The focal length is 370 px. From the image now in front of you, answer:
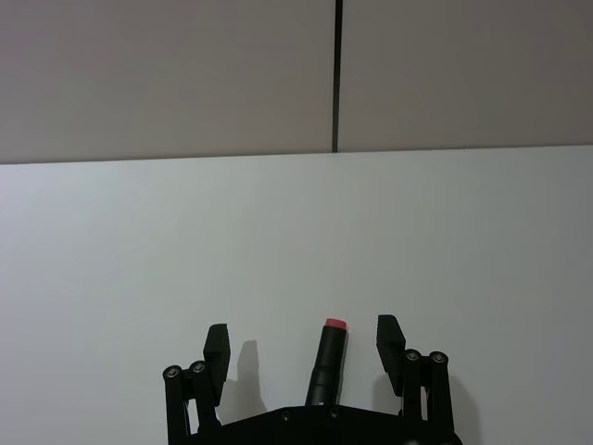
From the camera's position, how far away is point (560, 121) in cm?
26.2

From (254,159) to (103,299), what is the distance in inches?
5.85

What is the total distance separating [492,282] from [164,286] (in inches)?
8.29

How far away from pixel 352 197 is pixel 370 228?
0.093 ft

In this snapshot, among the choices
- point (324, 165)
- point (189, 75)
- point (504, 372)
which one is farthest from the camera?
point (324, 165)

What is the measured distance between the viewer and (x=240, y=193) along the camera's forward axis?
277 millimetres

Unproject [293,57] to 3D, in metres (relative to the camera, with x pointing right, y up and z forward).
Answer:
(-0.001, 0.104, 0.230)

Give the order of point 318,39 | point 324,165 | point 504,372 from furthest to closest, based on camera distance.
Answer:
1. point 324,165
2. point 318,39
3. point 504,372

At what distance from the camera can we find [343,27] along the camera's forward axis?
212 mm

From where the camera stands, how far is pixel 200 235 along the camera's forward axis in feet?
0.856

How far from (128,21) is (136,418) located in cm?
23.1

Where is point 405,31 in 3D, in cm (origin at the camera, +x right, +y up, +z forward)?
(6.5, 11.3, 21.3)

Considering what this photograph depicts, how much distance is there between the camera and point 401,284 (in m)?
0.230

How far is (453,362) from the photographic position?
8.00 inches

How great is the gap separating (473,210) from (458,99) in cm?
7.8

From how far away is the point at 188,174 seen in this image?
292mm

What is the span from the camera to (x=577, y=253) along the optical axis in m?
0.231

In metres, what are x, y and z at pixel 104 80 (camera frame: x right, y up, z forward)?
(-0.132, 0.099, 0.251)

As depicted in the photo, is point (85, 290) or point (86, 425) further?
point (85, 290)

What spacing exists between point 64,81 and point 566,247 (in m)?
0.357

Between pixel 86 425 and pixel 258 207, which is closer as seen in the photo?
pixel 86 425

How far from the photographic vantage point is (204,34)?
8.68 inches
